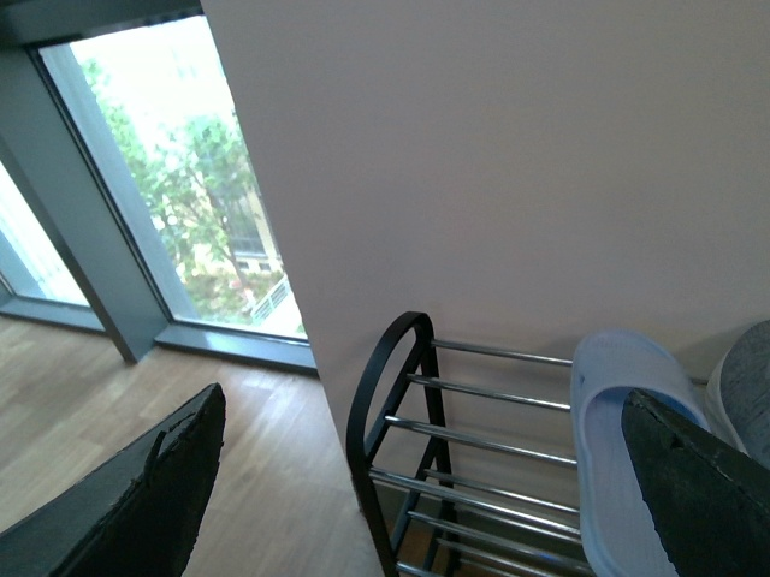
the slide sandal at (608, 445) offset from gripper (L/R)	16.7 cm to the right
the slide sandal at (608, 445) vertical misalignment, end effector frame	22.1 cm down
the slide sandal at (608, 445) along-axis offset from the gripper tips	19.0 cm
